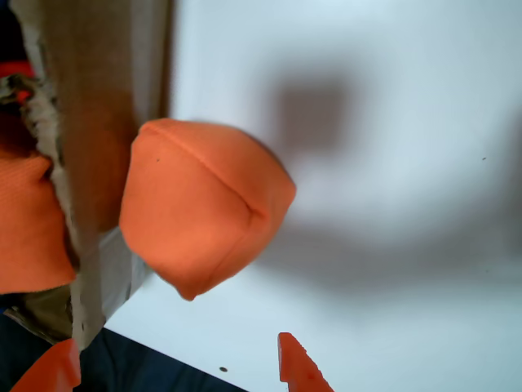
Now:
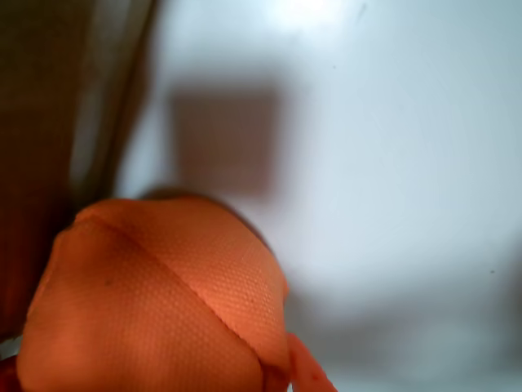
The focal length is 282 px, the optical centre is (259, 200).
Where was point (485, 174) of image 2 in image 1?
[456, 66]
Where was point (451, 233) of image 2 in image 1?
[436, 128]
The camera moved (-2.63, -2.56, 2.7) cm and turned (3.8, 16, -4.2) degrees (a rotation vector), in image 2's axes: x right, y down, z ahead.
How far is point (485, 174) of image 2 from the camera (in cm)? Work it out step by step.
Match in image 1: (456, 66)
Lens distortion: small
With the camera's turn undone = (456, 66) rotated by (-3.8, -16, 4.2) degrees = (359, 114)
Disparity in x = 359 − 485 = -126 px
Pixels from centre = 359 − 259 = 100 px
Depth = (focal length × move right − pixels from centre × move ahead) / disparity = (282 × (-2.63) − 100 × 2.7) / (-126) = (-741.66 − 270) / (-126) = -1011.66 / (-126) = 8.0 cm
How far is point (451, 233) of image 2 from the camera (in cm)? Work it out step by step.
Match in image 1: (436, 128)
Lens distortion: small
With the camera's turn undone = (436, 128) rotated by (-3.8, -16, 4.2) degrees = (342, 164)
Disparity in x = 342 − 451 = -109 px
Pixels from centre = 342 − 259 = 83 px
Depth = (focal length × move right − pixels from centre × move ahead) / disparity = (282 × (-2.63) − 83 × 2.7) / (-109) = (-741.66 − 224.1) / (-109) = -965.76 / (-109) = 8.9 cm
